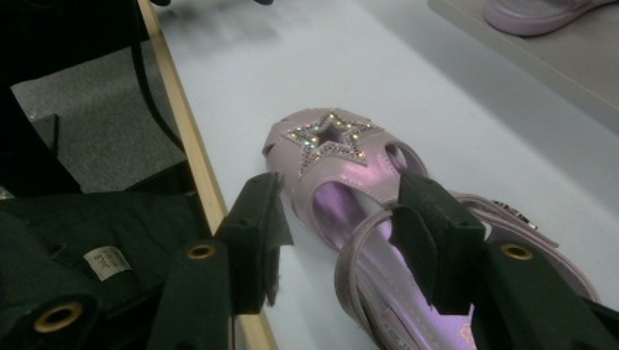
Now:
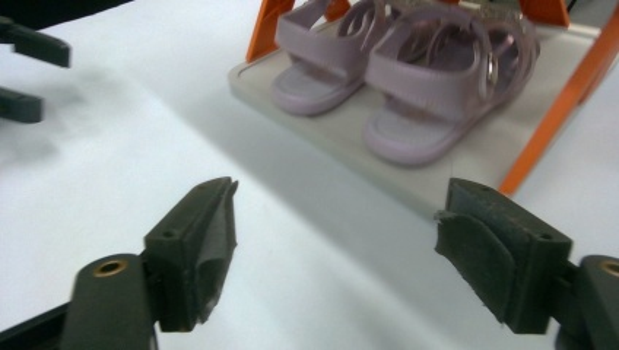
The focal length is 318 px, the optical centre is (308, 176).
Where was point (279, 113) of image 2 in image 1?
[488, 30]
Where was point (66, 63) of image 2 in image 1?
out of view
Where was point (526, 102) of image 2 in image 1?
out of view
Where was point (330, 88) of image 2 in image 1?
[558, 8]
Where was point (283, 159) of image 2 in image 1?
[488, 75]
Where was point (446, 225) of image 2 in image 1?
on the gripper
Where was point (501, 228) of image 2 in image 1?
on the gripper
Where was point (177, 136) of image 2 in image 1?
[379, 39]
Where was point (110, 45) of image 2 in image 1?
out of view
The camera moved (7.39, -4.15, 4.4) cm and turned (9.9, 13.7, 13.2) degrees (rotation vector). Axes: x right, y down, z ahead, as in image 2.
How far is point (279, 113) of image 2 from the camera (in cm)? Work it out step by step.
In image 1: (488, 30)
Lens distortion: small
Without the rotation = (488, 30) rotated by (-9.9, -13.7, -13.2) degrees = (365, 78)
Shift in x = 365 - 279 = 86 px
Pixels from centre = 365 - 308 = 57 px
Depth = (focal length · move right - pixels from centre · move ahead) / shift = (318 · 7.39 - 57 · 4.4) / 86 = (2350.02 - 250.8) / 86 = 2099.22 / 86 = 24.4 cm
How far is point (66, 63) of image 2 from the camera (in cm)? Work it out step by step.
In image 1: out of view, so can't triangulate
Depth ≈ 28.7 cm
